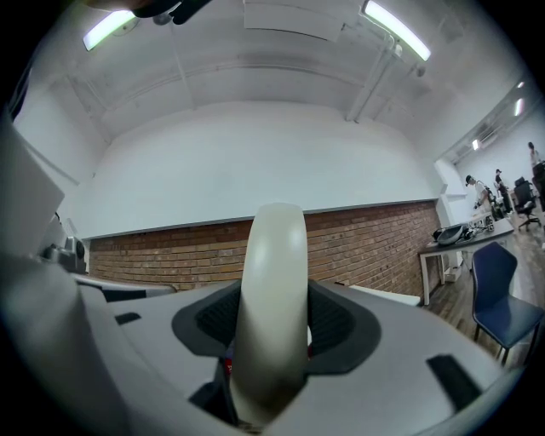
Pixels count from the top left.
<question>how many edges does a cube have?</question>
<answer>a cube has 12 edges.</answer>
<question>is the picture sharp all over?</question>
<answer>no, blurry up close</answer>
<question>Would you say point (304, 281) is behind point (261, 115), depth-wise, from the camera's view?</question>
<answer>No.</answer>
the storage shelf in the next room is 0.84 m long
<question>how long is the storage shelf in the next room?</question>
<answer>the storage shelf in the next room is 0.84 m long.</answer>
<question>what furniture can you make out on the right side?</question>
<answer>blue chair, black office chair, desk</answer>
<question>what depth is point (241, 240) at</question>
<answer>I'd say 38.9 in.</answer>
<question>Give me the depth of point (384, 190).</question>
<answer>It's roughly 45.5 in from the lens.</answer>
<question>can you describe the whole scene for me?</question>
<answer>it's a wide fisheye view of an indoor workspace, with a long pale rounded object standing upright in the middle between dark gripper parts. behind it is a wall that's white on top and brick below, under a white ceiling with bright lights. off to the right there's some furniture and a few people in the background.</answer>
<question>How much more distant from the viewpoint is point (356, 223) than the point at (274, 255)?</question>
<answer>Point (356, 223) sits 40.8 in further back.</answer>
